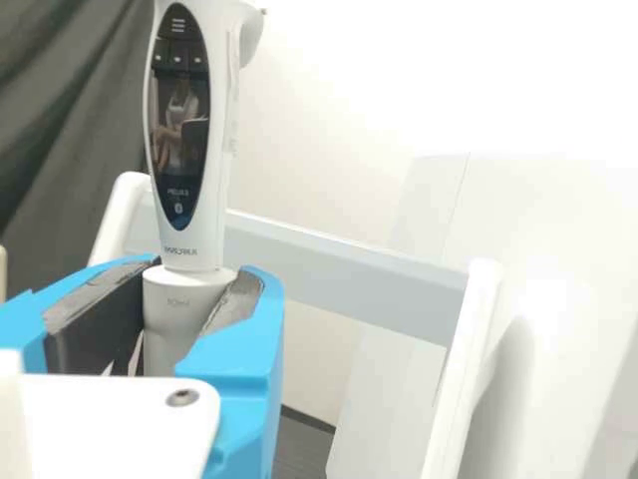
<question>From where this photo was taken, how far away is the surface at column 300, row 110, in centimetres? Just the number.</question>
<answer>112.5</answer>
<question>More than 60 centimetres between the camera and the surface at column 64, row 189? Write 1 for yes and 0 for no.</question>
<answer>1</answer>
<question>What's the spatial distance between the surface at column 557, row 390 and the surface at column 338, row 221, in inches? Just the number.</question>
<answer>34.0</answer>
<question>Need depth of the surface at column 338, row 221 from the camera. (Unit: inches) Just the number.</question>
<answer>43.6</answer>
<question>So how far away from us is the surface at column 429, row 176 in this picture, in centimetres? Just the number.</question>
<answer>48.6</answer>
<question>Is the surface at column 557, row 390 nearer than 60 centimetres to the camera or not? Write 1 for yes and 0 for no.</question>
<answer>1</answer>
